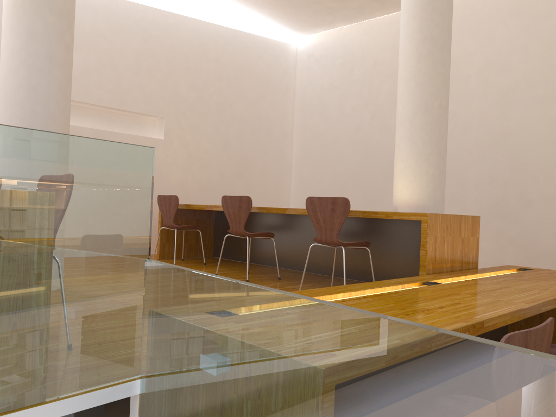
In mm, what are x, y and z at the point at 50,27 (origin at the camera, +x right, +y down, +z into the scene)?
(-1440, -1144, 3052)

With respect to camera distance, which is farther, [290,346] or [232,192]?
[232,192]

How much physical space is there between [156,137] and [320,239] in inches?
131

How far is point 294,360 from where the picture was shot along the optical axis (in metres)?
1.02

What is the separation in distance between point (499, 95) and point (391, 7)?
1810 mm

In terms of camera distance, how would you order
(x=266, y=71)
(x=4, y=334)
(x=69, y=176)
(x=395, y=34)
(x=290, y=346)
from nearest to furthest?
(x=290, y=346)
(x=4, y=334)
(x=69, y=176)
(x=395, y=34)
(x=266, y=71)

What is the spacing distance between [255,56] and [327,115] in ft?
4.33

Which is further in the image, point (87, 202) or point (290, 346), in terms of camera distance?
point (87, 202)

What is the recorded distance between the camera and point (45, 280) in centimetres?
136

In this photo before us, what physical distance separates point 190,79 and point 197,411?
5276 millimetres

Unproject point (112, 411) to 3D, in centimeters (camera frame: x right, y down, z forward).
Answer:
(-76, 93, 222)

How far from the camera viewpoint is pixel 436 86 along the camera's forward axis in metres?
3.93

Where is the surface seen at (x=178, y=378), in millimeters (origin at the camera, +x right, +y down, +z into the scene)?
(-290, 496, 1402)

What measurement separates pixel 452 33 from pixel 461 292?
4.24 m

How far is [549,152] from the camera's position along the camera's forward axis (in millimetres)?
4812

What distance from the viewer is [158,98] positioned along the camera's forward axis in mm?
5733

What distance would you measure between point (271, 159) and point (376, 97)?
5.69 feet

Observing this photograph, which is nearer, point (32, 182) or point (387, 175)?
point (32, 182)

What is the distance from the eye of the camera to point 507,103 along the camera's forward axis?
511cm

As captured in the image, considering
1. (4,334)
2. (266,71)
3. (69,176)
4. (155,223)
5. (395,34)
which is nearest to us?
(4,334)

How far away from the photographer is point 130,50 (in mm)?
5461

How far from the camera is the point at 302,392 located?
39.5 inches

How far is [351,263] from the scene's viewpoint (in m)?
4.28
